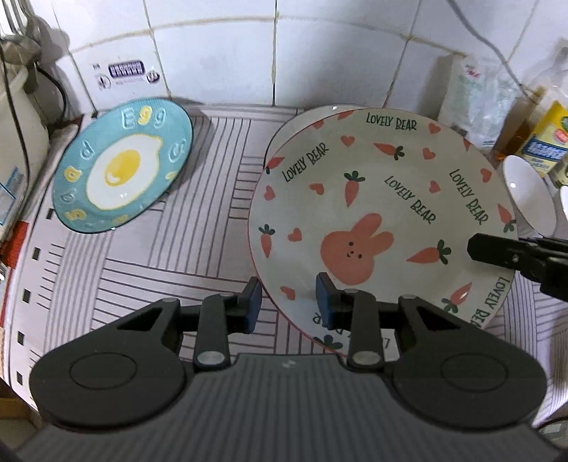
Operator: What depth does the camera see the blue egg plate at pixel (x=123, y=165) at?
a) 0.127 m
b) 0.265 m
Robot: b)
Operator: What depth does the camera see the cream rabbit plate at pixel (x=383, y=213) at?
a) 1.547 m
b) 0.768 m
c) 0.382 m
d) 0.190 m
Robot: d)
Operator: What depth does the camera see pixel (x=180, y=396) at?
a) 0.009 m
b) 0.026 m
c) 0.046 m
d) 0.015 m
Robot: c)
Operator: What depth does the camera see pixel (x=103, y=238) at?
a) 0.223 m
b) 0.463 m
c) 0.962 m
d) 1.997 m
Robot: a)
